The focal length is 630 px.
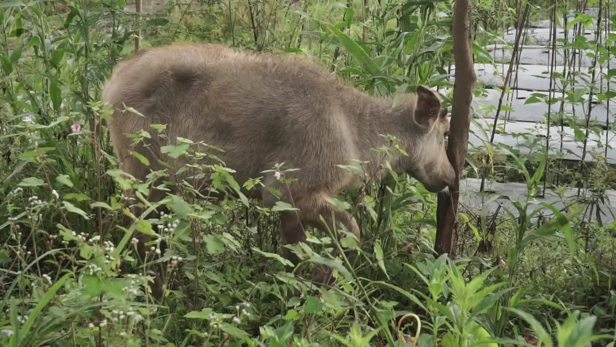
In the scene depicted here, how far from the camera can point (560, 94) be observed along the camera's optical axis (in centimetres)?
688

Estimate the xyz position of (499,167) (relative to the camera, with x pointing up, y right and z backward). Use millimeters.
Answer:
(51, 1758, -5812)

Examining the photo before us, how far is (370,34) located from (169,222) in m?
2.47

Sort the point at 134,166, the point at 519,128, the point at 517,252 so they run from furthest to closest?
the point at 519,128 → the point at 134,166 → the point at 517,252

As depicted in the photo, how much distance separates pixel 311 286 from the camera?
8.50ft

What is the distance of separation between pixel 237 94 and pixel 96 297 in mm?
1544

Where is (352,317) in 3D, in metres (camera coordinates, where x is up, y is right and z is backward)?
(-0.74, 0.23, -3.27)

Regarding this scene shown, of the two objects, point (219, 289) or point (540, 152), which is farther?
point (540, 152)

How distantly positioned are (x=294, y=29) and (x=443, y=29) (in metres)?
1.26

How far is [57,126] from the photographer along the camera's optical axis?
163 inches

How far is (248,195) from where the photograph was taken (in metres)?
3.66

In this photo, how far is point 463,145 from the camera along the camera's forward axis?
11.6ft

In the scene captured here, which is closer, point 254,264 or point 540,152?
point 254,264

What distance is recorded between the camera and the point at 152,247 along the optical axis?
220cm

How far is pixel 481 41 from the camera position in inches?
234

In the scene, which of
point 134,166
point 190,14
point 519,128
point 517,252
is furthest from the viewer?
point 519,128

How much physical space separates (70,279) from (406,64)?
2.25m

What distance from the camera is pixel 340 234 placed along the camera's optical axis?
9.75 feet

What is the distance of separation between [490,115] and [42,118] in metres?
4.79

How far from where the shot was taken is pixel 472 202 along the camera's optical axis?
5.53 meters

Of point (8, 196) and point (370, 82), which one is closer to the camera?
point (8, 196)

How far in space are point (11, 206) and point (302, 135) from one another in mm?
1509

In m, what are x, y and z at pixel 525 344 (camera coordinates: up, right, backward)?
(-0.61, 0.78, -2.26)
